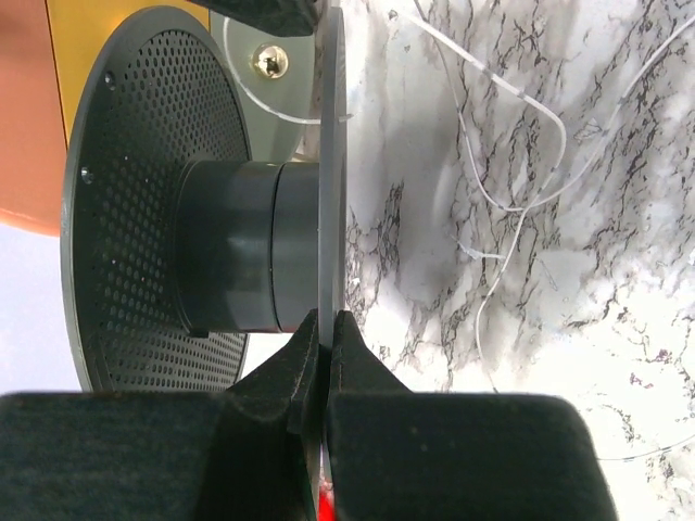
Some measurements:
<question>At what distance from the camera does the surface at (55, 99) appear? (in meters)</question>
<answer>Along the camera's viewing axis, the surface at (55, 99) is 0.217 meters out.</answer>
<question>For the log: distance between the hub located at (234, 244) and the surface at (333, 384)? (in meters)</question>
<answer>Going straight from the hub located at (234, 244) to the surface at (333, 384) covers 0.092 meters.</answer>
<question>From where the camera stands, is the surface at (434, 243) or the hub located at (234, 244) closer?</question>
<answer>Comparing how far the surface at (434, 243) and the hub located at (234, 244) are from the camera, the nearer is the hub located at (234, 244).</answer>
